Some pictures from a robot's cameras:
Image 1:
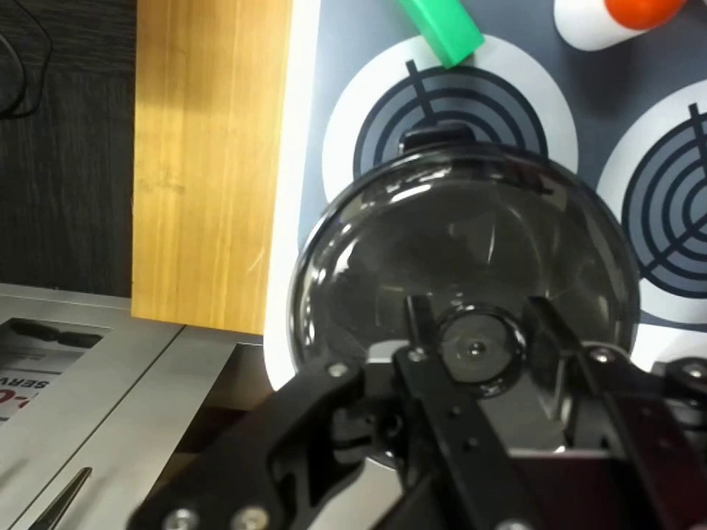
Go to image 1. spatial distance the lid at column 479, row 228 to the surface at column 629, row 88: 0.12 m.
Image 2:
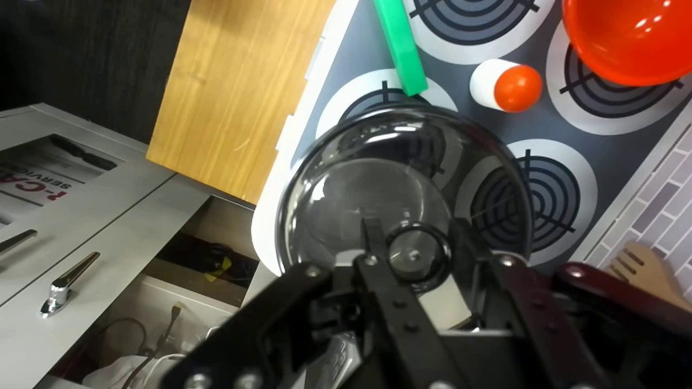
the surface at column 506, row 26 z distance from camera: 0.29 m.
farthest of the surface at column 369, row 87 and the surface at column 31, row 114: The surface at column 31, row 114.
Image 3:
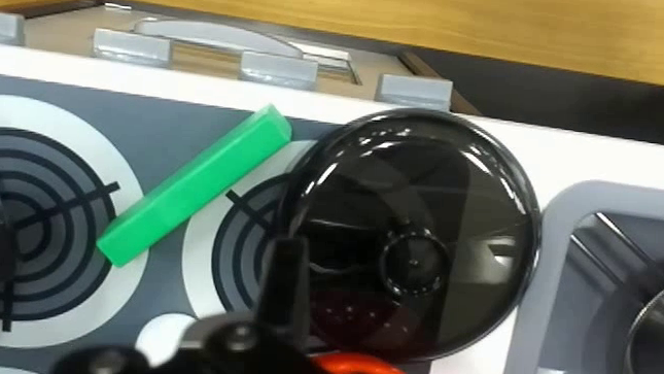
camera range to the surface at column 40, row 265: 0.36 m.
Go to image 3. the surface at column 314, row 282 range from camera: 0.34 m.
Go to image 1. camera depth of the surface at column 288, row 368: 0.27 m.
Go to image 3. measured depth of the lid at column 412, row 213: 0.34 m.
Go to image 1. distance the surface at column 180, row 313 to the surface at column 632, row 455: 0.81 m.
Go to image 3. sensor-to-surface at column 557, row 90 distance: 0.85 m.
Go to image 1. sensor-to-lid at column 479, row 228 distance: 0.18 m.
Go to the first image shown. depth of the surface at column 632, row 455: 0.08 m.
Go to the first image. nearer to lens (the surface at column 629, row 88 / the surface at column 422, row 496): The surface at column 422, row 496.
